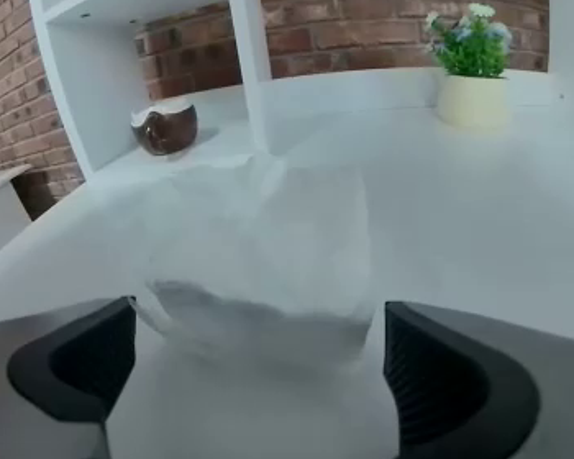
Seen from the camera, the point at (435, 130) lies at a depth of 33.1cm.
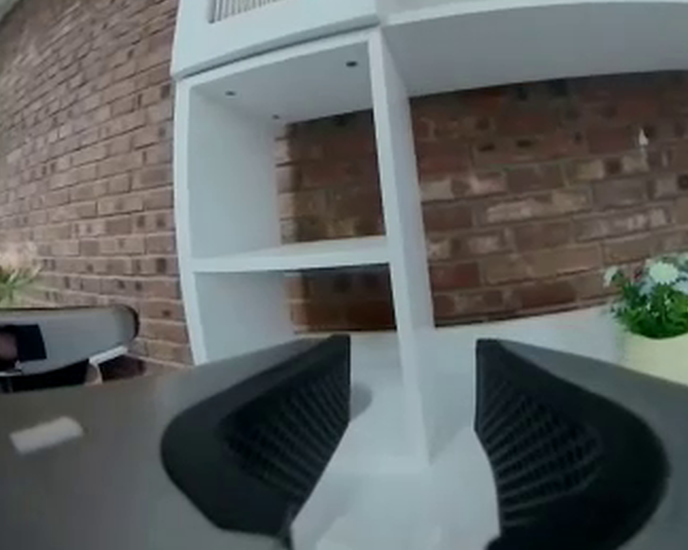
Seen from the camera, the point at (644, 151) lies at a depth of 42.5cm.
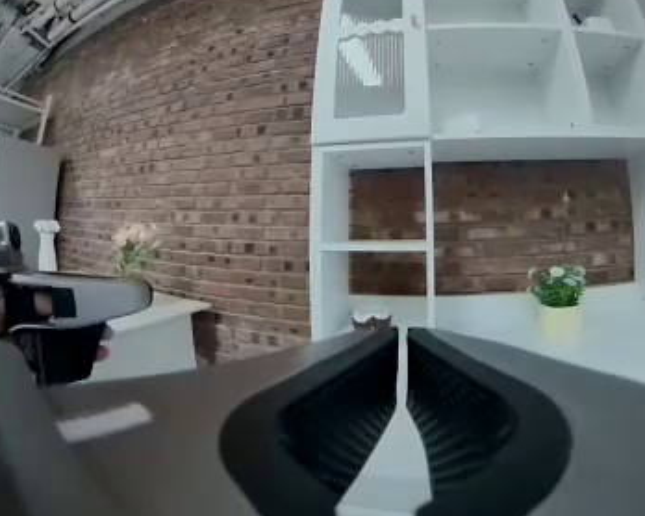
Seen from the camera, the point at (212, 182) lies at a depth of 116.5cm.
